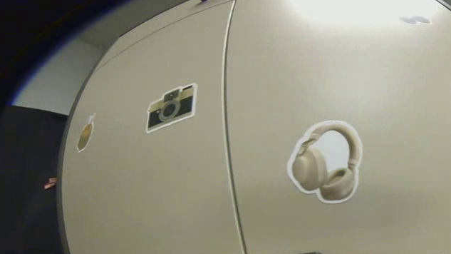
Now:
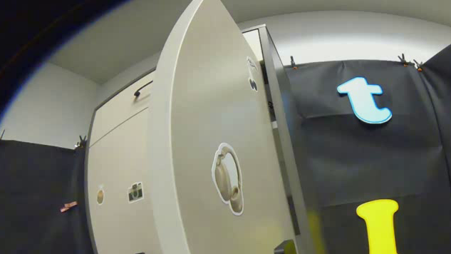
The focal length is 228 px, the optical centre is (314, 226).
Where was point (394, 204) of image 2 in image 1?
out of view
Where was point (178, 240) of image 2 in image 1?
moved
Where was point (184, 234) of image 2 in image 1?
moved
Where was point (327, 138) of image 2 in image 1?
hidden
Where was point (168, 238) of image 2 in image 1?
moved
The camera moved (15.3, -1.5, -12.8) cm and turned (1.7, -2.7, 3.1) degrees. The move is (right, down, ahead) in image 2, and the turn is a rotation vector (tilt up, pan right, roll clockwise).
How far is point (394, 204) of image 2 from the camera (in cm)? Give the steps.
Match in image 1: out of view, so can't triangulate
Depth by eye ≈ 54.9 cm
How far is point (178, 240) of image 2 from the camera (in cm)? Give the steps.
Match in image 1: it moved, so can't triangulate
Depth by eye ≈ 7.5 cm
